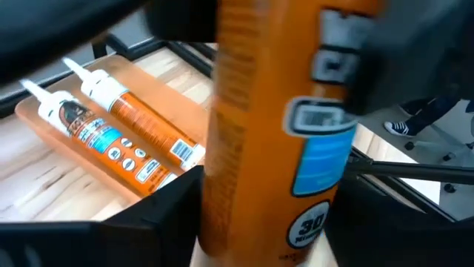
**Question:** From the wrist cam's point of view, where is the white nozzle near [84, 74] relative to the gripper's aim, horizontally and vertically? Round it.
**Answer:** Left by 0.26m, up by 0.02m

**Question:** find the forward offset of the white nozzle near [84, 74] from the fingertips along the approach axis
Round it.
**Answer:** About 0.29m

**Question:** how far to the orange sealant tube near [282, 127] from the fingertips
Round it.
**Answer:** About 0.06m

